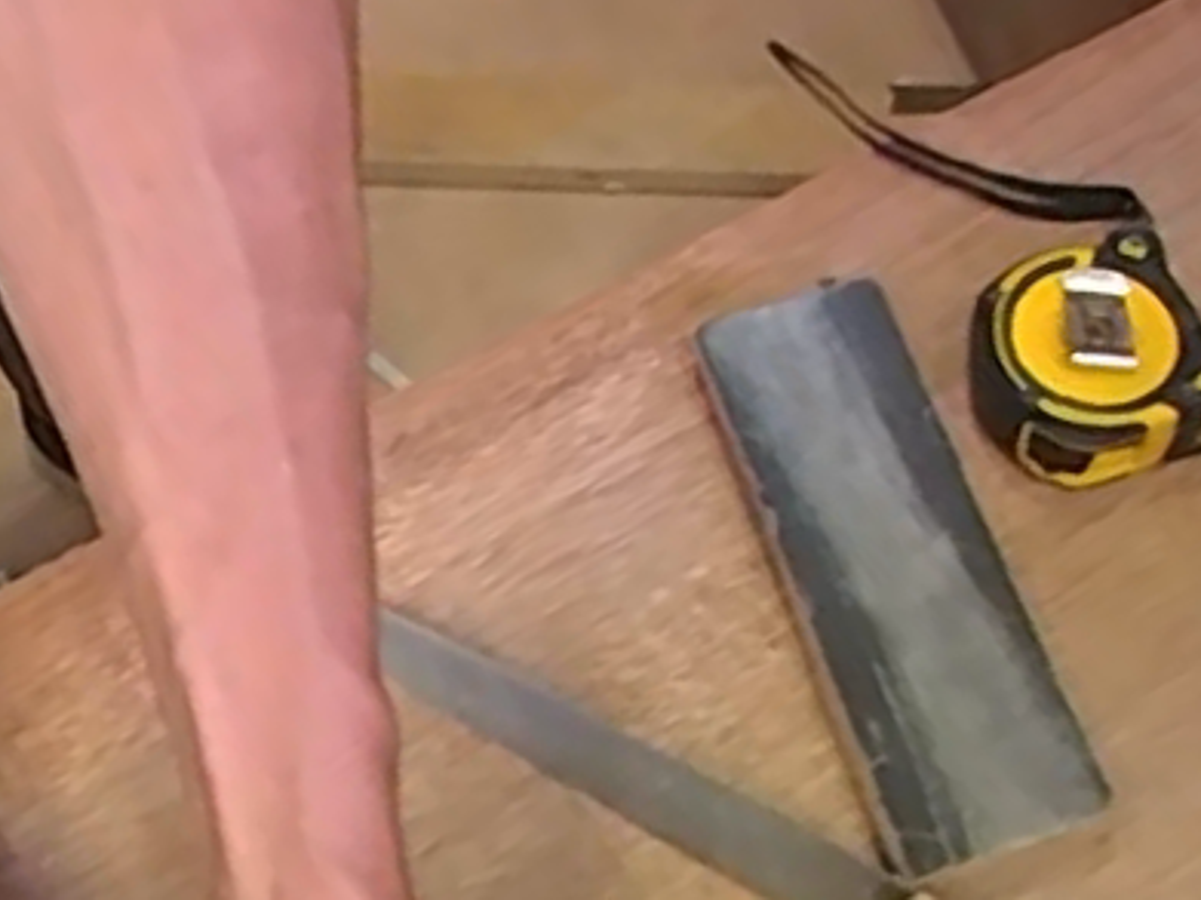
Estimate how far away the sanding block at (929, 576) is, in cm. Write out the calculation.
Endpoints: (793, 294), (1002, 850)
Physical span ≈ 16.8 cm
Span in the image = sqrt((1002 - 793)^2 + (850 - 294)^2) = 594 px
Focal length ≈ 1750 px
Distance from the camera = focal length * physical span / span in the image = 1750 * 16.8 / 594 = 49.5 cm
